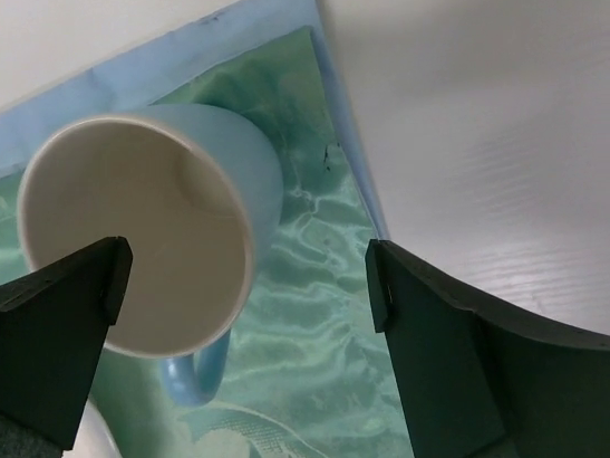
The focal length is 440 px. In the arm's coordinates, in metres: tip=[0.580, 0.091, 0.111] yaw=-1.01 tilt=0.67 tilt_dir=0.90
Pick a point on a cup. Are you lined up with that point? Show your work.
Cup: at (182, 179)
Going straight down, the gripper lands at: (284, 203)
Error right in the image ≈ -0.055 m
Error up in the image ≈ 0.006 m
Image right, in the arm's axes = (cos(yaw), sin(yaw)) = (cos(-1.01), sin(-1.01)) = (0.532, -0.847)
Image up, in the arm's axes = (-sin(yaw), cos(yaw)) = (0.847, 0.532)
Move = error right * image right + error up * image up = -0.055 * (0.532, -0.847) + 0.006 * (0.847, 0.532) = (-0.024, 0.050) m
Target = tip + move = (0.580, 0.091) + (-0.024, 0.050) = (0.556, 0.141) m
Distance to move = sqrt((-0.024)^2 + 0.050^2) = 0.055 m
Lined up (within 0.02 m)? 0.055 >= 0.02, so no
